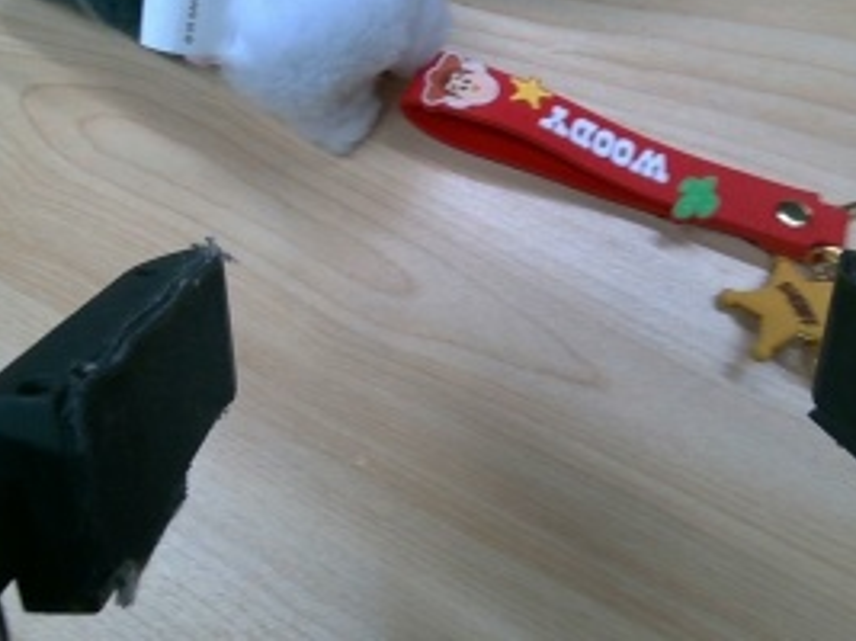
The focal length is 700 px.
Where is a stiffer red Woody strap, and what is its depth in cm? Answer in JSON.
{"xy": [492, 110], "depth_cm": 16.4}
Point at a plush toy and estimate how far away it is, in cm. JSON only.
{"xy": [335, 14], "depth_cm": 14.1}
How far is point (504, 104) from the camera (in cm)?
16.6
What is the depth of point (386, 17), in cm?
14.9
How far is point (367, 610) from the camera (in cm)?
14.3
